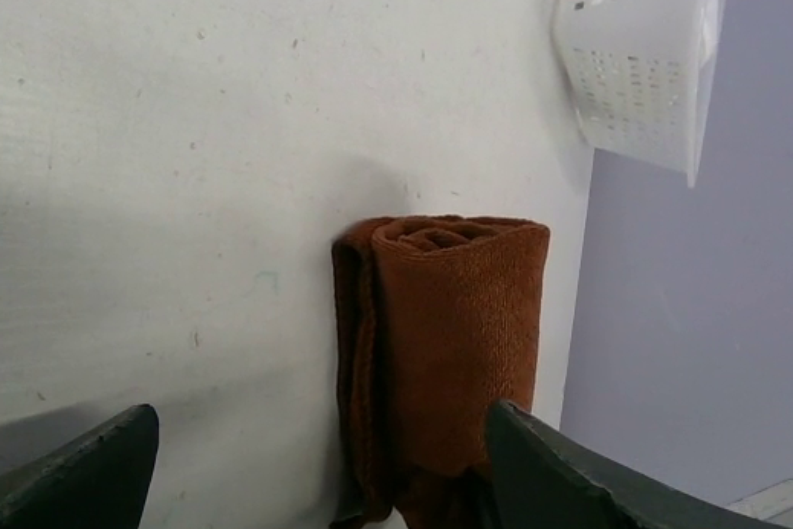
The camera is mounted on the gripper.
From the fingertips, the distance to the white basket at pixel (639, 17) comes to forty centimetres.
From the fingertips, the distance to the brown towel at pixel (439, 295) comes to nine centimetres.
